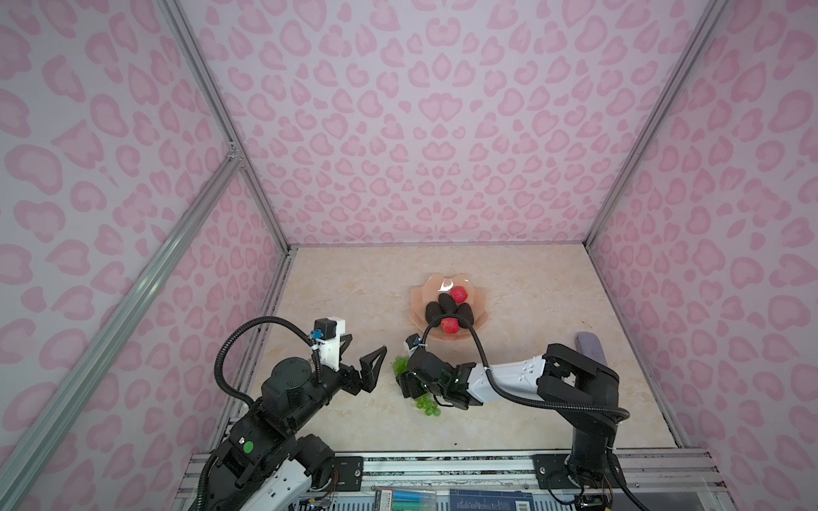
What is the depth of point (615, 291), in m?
1.127
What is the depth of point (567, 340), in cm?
96.4
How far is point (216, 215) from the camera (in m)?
0.893
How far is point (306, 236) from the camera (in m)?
1.243
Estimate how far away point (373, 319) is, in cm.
102.5
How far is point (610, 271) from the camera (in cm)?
116.1
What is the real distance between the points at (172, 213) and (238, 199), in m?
0.272
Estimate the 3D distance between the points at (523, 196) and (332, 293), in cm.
74.2
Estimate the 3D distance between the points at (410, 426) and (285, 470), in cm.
31.0
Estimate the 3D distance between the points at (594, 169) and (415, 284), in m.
0.691
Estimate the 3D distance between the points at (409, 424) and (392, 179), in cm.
74.2
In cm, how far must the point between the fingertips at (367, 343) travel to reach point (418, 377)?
14.1
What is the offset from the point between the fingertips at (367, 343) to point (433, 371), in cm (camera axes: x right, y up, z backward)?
13.8, -6.3, -1.3
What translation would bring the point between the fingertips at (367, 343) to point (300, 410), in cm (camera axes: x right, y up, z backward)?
-8.1, -7.5, 15.3
